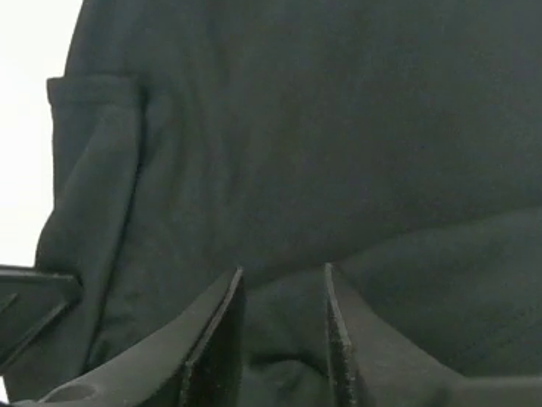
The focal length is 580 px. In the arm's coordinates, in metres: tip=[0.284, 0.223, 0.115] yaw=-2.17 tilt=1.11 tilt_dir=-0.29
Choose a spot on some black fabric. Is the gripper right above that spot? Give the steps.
Black fabric: pixel (485, 102)
Spot straight below the gripper: (421, 281)
Gap right in the picture ≈ 0.029 m
Gap up in the picture ≈ 0.067 m
Picture right, in the arm's axes = (cos(yaw), sin(yaw)) = (cos(-2.17), sin(-2.17)) = (-0.564, -0.826)
Picture up, in the arm's axes = (-sin(yaw), cos(yaw)) = (0.826, -0.564)
Move = gap right × picture right + gap up × picture up = 0.029 × (-0.564, -0.826) + 0.067 × (0.826, -0.564) = (0.039, -0.062) m
Goal = tip + move = (0.284, 0.223) + (0.039, -0.062) = (0.323, 0.161) m
Length of the move = √(0.039² + (-0.062)²) = 0.073 m
Lined up (within 0.02 m)? 0.073 ≥ 0.02, so no
